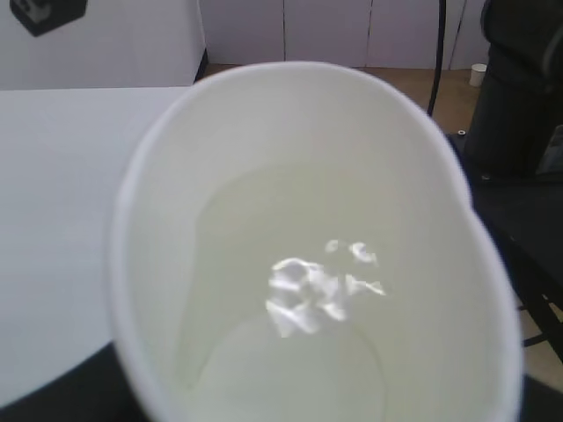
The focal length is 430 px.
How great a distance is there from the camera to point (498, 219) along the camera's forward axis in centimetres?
38.4

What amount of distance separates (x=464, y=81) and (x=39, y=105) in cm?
235.6

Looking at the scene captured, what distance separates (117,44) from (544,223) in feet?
3.898

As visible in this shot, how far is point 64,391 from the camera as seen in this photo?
0.227ft

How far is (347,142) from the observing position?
11.9 cm

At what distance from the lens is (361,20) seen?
2.189 metres

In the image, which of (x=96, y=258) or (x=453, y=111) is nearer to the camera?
(x=96, y=258)

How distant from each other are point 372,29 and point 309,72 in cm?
230.2

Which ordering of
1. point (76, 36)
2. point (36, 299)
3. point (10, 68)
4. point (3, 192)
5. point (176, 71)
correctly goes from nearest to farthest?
point (36, 299), point (3, 192), point (10, 68), point (76, 36), point (176, 71)

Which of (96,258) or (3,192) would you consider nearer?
(96,258)

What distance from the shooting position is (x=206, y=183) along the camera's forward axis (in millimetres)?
120

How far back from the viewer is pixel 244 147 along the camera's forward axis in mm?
122

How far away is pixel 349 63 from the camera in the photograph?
233.8 cm

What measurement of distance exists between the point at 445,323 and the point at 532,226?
338mm

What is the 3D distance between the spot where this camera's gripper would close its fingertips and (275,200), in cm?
3.8

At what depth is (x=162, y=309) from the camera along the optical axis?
96mm

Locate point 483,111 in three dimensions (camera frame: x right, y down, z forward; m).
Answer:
(0.186, -0.079, 0.402)

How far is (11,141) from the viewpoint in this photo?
49.8cm

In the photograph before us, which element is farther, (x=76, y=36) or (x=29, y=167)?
(x=76, y=36)

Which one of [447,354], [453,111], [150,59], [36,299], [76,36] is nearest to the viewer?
[447,354]

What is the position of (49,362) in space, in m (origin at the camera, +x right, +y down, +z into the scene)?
(-0.158, 0.113, 0.298)

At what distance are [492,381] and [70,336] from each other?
1.022 ft

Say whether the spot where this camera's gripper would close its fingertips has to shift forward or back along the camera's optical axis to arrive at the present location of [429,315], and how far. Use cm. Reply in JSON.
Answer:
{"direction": "back", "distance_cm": 2.5}

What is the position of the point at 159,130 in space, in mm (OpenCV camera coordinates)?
(-28, -15, 99)

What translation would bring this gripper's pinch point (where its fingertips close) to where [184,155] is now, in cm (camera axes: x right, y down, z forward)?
(-2.7, -4.6, -1.1)

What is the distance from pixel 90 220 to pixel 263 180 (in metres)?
0.317

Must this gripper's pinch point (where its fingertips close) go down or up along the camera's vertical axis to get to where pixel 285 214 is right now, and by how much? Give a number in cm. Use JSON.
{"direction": "up", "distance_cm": 3.0}
